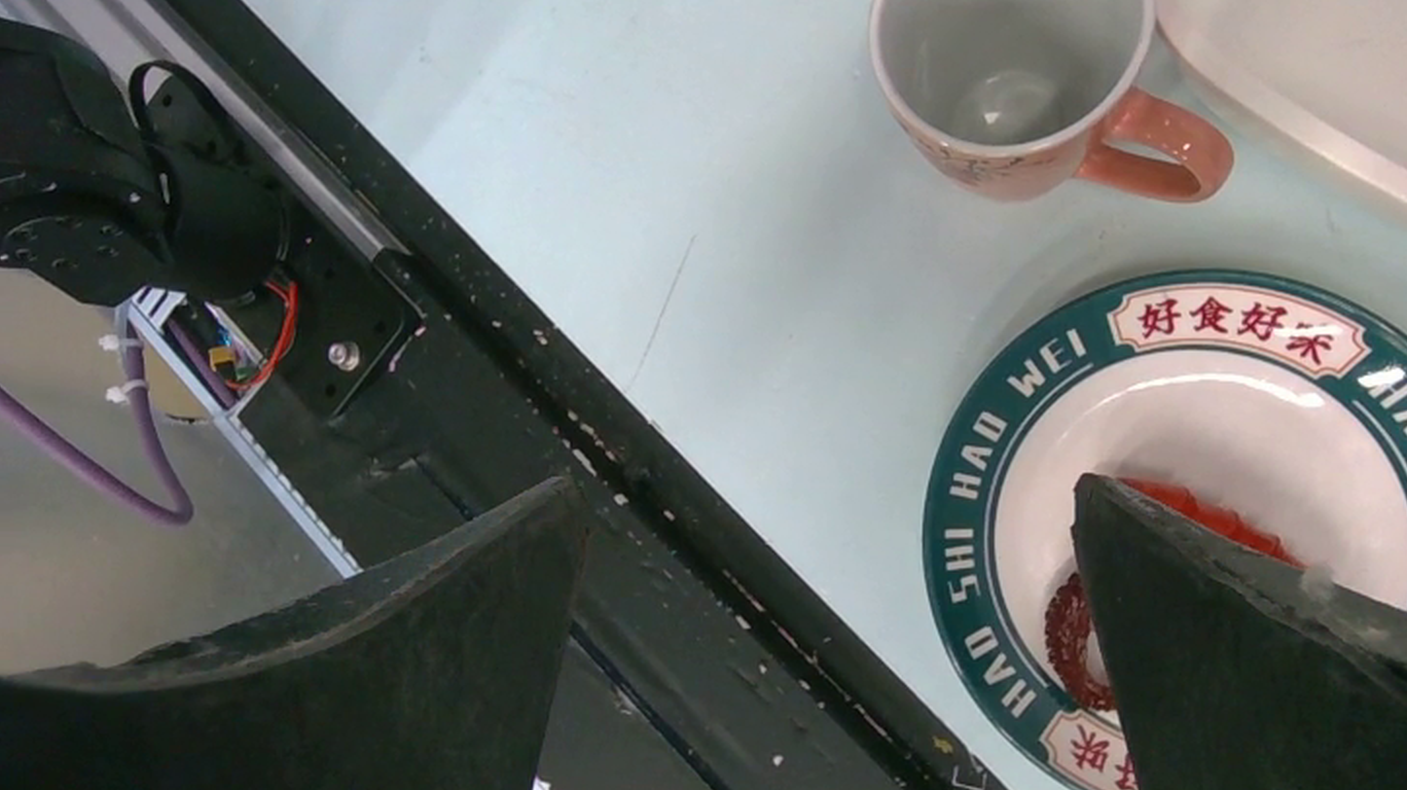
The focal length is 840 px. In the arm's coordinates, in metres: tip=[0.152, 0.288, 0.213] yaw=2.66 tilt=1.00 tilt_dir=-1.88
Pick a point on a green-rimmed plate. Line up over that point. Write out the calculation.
Green-rimmed plate: at (1221, 384)
Spot straight below the gripper: (946, 484)
Offset right in the image ≈ 0.102 m
Offset up in the image ≈ 0.038 m
Image right, in the arm's axes = (cos(yaw), sin(yaw)) = (cos(2.66), sin(2.66)) = (-0.886, 0.463)
Image up, in the arm's axes = (-sin(yaw), cos(yaw)) = (-0.463, -0.886)
Move = offset right × image right + offset up × image up = 0.102 × (-0.886, 0.463) + 0.038 × (-0.463, -0.886) = (-0.108, 0.014) m
Target = tip + move = (0.152, 0.288) + (-0.108, 0.014) = (0.044, 0.302) m
Distance to move = √((-0.108)² + 0.014²) = 0.109 m
Lined up before moving (within 0.02 m)? 0.109 ≥ 0.02, so no
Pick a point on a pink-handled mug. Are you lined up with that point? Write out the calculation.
Pink-handled mug: at (1014, 6)
Spot straight below the gripper: (946, 484)
Offset right in the image ≈ 0.031 m
Offset up in the image ≈ 0.165 m
Image right, in the arm's axes = (cos(yaw), sin(yaw)) = (cos(2.66), sin(2.66)) = (-0.886, 0.463)
Image up, in the arm's axes = (-sin(yaw), cos(yaw)) = (-0.463, -0.886)
Move = offset right × image right + offset up × image up = 0.031 × (-0.886, 0.463) + 0.165 × (-0.463, -0.886) = (-0.104, -0.132) m
Target = tip + move = (0.152, 0.288) + (-0.104, -0.132) = (0.048, 0.156) m
Distance to move = √((-0.104)² + (-0.132)²) = 0.168 m
Lined up (within 0.02 m)? 0.168 ≥ 0.02, so no
